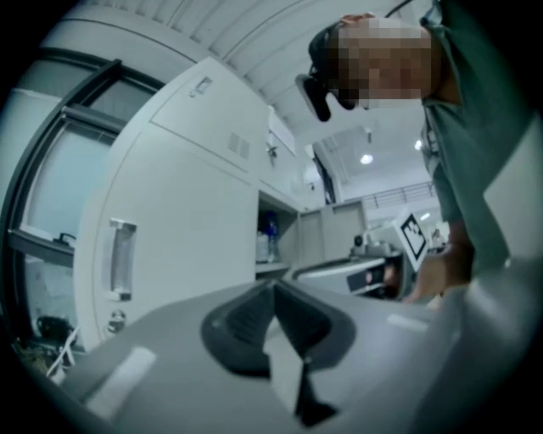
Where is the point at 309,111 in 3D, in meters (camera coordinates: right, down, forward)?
(0.483, -1.410, 1.376)

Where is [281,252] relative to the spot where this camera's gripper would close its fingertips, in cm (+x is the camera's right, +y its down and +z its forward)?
(3.0, 10.5, 46.0)

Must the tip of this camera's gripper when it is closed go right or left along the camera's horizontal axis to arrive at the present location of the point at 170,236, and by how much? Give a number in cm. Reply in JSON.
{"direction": "left", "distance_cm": 16.4}

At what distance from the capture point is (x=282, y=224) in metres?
0.600

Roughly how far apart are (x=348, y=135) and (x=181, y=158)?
18.265 feet

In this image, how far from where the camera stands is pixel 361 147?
168.29 inches

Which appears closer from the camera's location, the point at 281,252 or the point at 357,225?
the point at 357,225

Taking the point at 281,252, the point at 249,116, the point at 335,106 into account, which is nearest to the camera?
the point at 249,116

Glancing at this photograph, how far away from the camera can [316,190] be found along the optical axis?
776mm

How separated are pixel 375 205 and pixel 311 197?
6712mm

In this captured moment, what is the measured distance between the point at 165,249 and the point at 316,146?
16.512 ft

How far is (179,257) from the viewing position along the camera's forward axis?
0.169m

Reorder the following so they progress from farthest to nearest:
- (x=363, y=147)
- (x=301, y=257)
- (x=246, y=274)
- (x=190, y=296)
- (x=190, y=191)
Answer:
(x=363, y=147)
(x=301, y=257)
(x=246, y=274)
(x=190, y=191)
(x=190, y=296)

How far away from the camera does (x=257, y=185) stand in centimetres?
34.5

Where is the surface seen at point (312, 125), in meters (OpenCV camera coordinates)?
(0.512, -1.194, 1.398)

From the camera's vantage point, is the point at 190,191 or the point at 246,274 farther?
the point at 246,274

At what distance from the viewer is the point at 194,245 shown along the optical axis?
19.3 centimetres

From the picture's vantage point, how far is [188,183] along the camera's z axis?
7.85 inches

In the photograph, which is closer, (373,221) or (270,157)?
(270,157)

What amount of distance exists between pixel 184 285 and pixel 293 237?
0.450m

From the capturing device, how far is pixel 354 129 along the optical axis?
11.796 ft

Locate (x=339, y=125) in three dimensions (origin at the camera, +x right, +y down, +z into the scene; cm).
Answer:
(81.4, -112.7, 125.1)

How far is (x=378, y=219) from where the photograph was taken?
511.5cm

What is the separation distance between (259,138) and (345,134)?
17.130 ft

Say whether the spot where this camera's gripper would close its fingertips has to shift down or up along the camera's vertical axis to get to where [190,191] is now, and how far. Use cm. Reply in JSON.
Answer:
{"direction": "up", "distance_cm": 10.0}

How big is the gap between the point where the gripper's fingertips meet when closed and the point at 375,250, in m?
0.128

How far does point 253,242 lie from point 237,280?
3.70 inches
